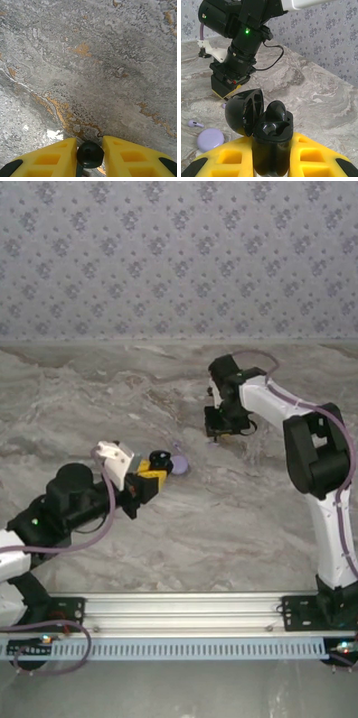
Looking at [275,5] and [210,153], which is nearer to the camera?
[210,153]

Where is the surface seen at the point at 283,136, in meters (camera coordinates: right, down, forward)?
(0.007, 0.022, 0.065)

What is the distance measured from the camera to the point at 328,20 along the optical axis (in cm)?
64.7

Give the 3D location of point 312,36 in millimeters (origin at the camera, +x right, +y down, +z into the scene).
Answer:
(211, -257, 720)

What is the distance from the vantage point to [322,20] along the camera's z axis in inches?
26.13

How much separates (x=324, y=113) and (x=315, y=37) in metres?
0.428

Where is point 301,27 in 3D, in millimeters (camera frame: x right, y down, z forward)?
(162, -312, 735)

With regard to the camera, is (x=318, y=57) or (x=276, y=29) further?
(x=276, y=29)

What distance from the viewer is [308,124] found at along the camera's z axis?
1.286ft

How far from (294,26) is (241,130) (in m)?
0.785

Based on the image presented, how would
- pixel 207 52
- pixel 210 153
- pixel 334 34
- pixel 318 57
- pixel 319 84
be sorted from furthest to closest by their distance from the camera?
pixel 318 57 > pixel 334 34 > pixel 319 84 > pixel 207 52 > pixel 210 153

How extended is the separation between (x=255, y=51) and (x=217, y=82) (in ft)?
0.351

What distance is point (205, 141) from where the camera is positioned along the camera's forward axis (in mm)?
272

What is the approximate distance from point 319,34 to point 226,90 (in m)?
0.568

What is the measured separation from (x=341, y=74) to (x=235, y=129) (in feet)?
2.410

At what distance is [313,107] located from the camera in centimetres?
44.5

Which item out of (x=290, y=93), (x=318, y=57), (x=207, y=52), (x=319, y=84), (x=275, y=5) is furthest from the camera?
(x=318, y=57)

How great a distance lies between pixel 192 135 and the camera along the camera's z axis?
0.291 metres

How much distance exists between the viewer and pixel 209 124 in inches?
12.57

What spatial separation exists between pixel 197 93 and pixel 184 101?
3.8cm

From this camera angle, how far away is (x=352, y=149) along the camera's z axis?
36.5 cm

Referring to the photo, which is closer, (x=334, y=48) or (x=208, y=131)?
(x=208, y=131)

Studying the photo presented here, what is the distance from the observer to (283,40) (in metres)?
0.829
